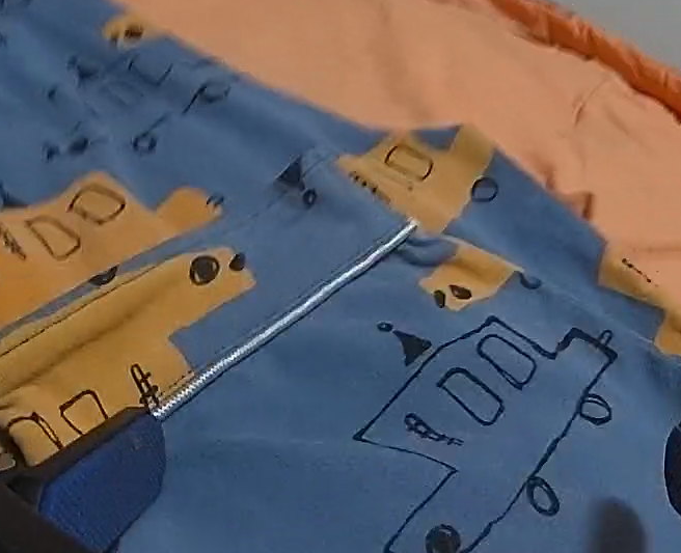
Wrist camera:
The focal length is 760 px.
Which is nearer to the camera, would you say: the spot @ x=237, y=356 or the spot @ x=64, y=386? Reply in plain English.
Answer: The spot @ x=64, y=386, by the look of it.
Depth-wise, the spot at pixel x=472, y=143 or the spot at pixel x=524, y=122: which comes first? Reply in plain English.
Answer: The spot at pixel x=472, y=143.
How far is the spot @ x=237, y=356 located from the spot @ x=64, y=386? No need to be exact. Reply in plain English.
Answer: It's about 43 millimetres.
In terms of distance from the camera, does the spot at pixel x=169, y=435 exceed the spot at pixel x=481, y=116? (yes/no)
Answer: no
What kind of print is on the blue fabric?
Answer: Cartoon vehicles, some yellow, with black outlines
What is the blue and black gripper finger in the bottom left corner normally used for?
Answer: It is used for grasping and holding objects.
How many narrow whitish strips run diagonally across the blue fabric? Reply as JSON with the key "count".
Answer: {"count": 1}
